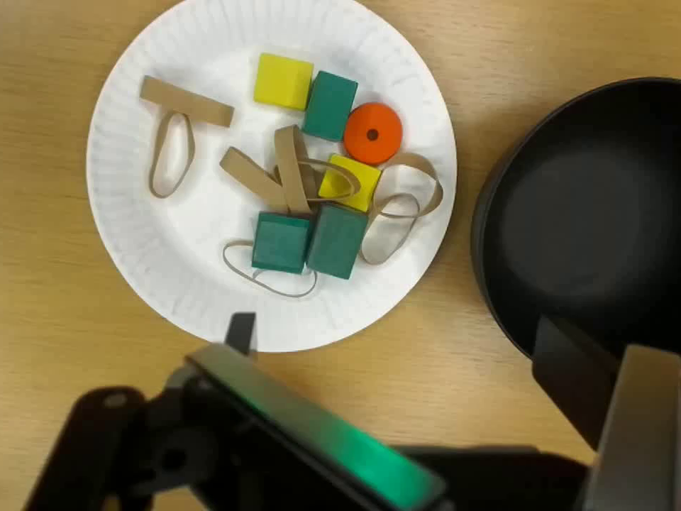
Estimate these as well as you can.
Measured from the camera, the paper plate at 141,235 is 325 millimeters away.
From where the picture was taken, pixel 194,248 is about 338 millimeters away.
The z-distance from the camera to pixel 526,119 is 345 millimeters.
